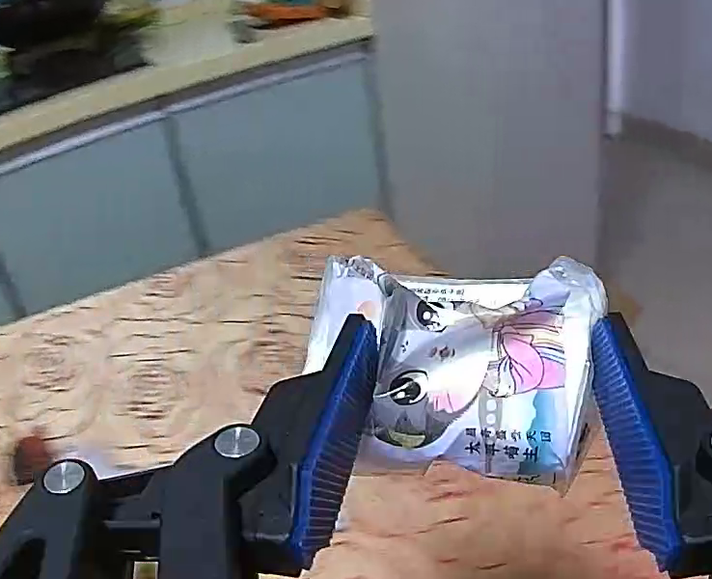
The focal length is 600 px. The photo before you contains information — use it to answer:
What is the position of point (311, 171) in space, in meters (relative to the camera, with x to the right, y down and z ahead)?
(-0.084, -0.211, 1.064)

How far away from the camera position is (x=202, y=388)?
1.396ft

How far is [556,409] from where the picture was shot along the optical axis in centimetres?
10.6

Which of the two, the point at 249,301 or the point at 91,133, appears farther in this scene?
the point at 91,133

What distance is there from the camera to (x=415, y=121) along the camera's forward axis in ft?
3.19

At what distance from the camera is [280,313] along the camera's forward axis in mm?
488

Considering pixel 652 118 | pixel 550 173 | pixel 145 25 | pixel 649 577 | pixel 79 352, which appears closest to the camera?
pixel 649 577

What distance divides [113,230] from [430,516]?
31.37 inches

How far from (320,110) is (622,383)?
38.89 inches

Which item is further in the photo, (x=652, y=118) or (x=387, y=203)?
(x=652, y=118)

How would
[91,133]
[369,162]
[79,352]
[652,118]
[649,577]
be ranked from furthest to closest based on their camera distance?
[652,118] → [369,162] → [91,133] → [79,352] → [649,577]

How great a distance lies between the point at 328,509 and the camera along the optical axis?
8.4 cm

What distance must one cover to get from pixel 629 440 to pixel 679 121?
2.31 metres

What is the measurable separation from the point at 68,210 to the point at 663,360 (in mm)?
1231

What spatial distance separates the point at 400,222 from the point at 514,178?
0.29m

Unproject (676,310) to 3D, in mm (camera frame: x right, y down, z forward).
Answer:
(790, 74, 1334)

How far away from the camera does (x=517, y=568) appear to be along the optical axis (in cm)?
27.4

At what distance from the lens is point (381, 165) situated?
1.13 m

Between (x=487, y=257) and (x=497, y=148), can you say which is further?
(x=487, y=257)

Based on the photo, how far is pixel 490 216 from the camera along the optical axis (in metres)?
0.96

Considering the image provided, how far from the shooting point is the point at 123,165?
0.90 m

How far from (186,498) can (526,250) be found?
3.356ft

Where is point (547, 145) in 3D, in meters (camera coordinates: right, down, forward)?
(0.320, -0.241, 0.942)
